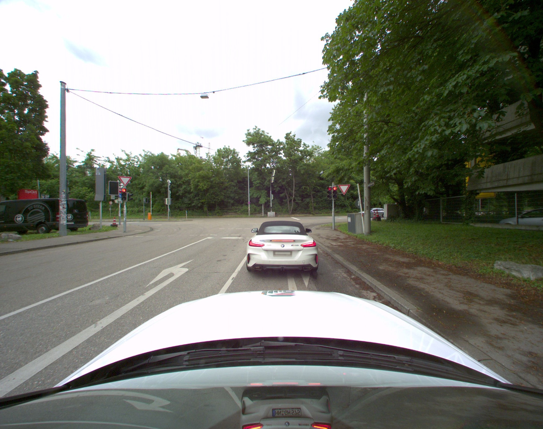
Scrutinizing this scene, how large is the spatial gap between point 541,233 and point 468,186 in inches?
205

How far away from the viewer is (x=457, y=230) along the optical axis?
10.0m

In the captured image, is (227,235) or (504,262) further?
(227,235)

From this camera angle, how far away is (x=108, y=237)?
12159 mm

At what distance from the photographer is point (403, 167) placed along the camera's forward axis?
7.53 meters

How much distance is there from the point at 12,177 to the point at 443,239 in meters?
29.5

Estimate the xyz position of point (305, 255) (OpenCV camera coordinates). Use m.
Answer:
(0.70, 0.95, 4.69)

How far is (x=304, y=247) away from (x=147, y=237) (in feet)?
38.8

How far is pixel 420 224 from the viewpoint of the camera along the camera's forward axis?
44.8 feet

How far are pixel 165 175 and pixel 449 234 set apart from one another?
43.5 m

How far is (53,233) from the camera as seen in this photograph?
12.6m

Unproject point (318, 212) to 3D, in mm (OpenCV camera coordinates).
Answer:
(8721, -140, 40951)

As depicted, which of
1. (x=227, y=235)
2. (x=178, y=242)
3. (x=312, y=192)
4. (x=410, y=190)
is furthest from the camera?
(x=312, y=192)

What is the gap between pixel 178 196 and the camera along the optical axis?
4713 cm

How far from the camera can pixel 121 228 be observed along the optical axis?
17.5m

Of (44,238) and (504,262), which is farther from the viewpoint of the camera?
(44,238)

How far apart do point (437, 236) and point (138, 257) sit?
11631mm

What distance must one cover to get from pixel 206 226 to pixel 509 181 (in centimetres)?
2132

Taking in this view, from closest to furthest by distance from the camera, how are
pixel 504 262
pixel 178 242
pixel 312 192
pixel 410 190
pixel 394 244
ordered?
pixel 504 262
pixel 394 244
pixel 178 242
pixel 410 190
pixel 312 192

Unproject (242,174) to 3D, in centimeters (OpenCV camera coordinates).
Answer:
(-683, -801, 4265)

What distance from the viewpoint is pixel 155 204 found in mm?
41756

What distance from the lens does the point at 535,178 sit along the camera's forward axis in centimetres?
924

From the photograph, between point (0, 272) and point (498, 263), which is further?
point (0, 272)
